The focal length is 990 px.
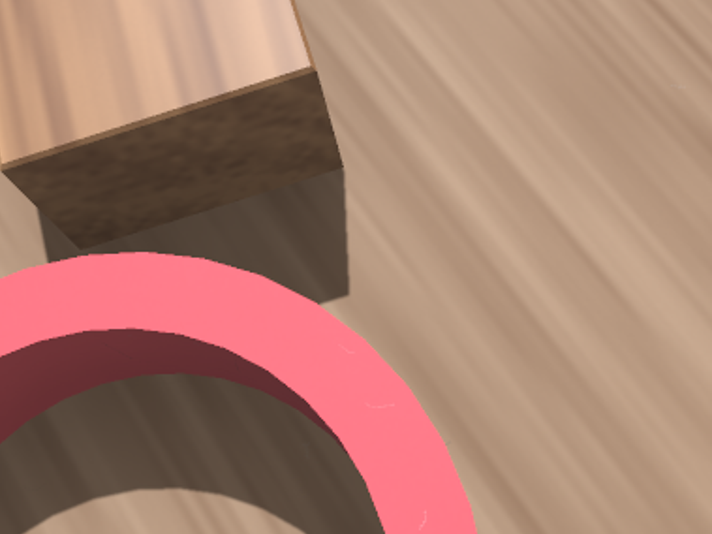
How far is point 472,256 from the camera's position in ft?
0.516

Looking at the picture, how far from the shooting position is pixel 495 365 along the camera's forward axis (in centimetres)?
15.1

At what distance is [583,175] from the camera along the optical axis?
16.0 cm

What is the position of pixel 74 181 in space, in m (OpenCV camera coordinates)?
(-0.041, -0.012, 0.145)

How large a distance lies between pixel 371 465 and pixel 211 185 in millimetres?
57

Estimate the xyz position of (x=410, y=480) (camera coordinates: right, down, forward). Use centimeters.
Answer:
(0.7, 2.7, 12.2)

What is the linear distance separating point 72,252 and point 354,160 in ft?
0.162

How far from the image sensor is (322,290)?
0.158 meters

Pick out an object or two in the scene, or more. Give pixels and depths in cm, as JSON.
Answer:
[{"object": "block", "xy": [138, 47], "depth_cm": 14.1}]

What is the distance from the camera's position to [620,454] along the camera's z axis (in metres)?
0.144

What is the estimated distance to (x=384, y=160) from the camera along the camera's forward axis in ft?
0.542

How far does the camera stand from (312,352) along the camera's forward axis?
0.129 metres

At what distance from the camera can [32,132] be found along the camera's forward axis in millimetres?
139
